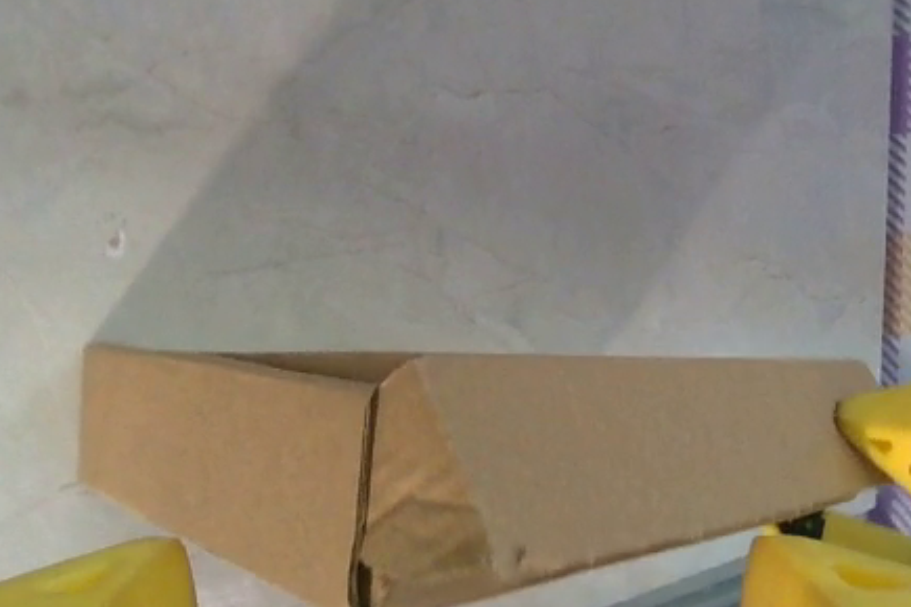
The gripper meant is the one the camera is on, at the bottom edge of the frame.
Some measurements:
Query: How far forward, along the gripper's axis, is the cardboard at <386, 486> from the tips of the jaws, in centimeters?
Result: Around 4 cm to go.
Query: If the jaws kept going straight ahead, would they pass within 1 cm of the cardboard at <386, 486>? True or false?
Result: False
